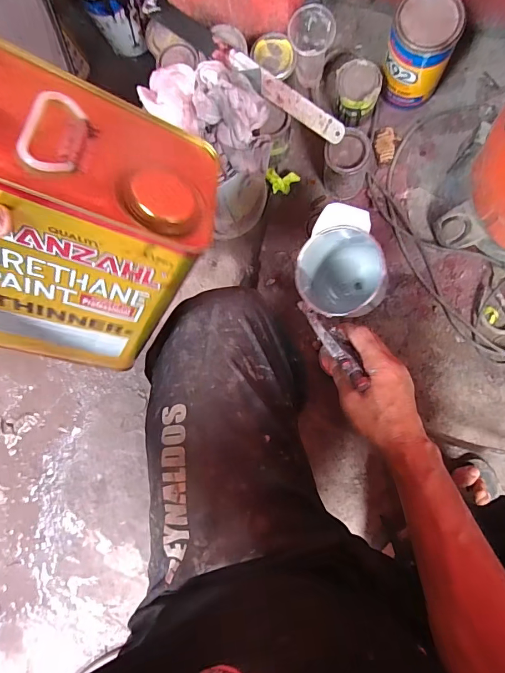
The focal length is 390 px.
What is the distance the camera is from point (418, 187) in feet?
2.328

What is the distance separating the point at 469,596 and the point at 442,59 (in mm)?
713

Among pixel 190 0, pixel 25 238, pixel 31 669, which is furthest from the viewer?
pixel 31 669

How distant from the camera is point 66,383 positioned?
782 mm

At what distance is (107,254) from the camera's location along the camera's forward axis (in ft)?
0.908

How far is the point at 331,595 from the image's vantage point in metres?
0.368

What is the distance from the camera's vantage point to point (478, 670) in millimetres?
266

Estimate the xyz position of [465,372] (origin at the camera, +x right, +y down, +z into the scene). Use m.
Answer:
(0.386, 0.066, 0.686)

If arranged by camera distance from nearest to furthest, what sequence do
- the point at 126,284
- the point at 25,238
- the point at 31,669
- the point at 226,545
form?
1. the point at 25,238
2. the point at 126,284
3. the point at 226,545
4. the point at 31,669

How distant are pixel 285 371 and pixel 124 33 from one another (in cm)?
64.6

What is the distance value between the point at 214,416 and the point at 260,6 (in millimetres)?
607

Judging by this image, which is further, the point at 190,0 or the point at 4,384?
the point at 4,384

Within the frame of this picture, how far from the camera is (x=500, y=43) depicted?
0.679m

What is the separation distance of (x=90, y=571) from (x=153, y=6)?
0.942m

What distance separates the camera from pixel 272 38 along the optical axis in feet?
2.104

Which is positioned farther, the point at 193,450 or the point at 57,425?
the point at 57,425

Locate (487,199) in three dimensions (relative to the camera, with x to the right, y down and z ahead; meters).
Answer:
(0.355, -0.205, 0.587)

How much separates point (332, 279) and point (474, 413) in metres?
0.444

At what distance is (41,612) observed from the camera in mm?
759

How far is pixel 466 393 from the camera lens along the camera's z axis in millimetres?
683

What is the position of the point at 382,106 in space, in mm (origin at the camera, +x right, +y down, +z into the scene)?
(232, -405, 712)

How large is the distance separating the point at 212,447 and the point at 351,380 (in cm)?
16.5

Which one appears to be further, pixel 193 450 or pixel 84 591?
pixel 84 591
